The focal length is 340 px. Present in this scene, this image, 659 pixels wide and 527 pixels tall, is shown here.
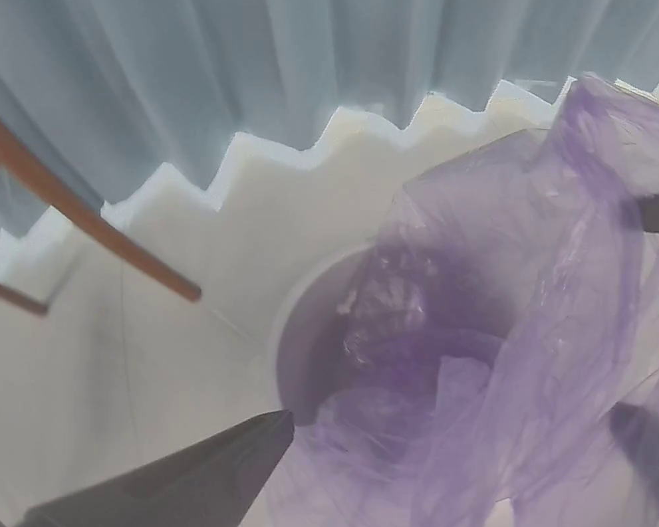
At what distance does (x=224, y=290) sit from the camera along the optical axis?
58.2 centimetres

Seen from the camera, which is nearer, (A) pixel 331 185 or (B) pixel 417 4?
(B) pixel 417 4

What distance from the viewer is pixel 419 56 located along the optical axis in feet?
1.653

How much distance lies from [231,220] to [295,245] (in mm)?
135

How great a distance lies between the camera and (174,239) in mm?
634

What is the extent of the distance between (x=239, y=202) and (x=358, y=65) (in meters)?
0.325

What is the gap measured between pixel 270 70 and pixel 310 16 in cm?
10.0

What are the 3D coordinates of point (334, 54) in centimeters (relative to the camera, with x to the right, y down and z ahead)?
(-1.1, -36.4, 56.0)

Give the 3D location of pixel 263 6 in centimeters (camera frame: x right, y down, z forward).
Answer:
(-10.8, -32.7, 39.5)

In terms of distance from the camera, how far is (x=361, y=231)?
59.3 cm

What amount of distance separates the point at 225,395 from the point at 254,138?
0.485 m

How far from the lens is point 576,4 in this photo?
421 mm

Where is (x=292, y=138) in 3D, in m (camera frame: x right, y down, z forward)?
(-0.073, -0.223, 0.621)

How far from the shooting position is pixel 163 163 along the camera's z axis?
2.199 ft

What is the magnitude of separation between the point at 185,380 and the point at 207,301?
0.128 metres

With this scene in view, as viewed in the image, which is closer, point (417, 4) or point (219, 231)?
point (417, 4)

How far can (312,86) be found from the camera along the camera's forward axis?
0.549 meters

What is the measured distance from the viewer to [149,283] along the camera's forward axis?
60.6cm

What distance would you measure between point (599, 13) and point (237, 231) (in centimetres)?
78.6

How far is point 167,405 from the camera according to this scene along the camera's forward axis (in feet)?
1.699
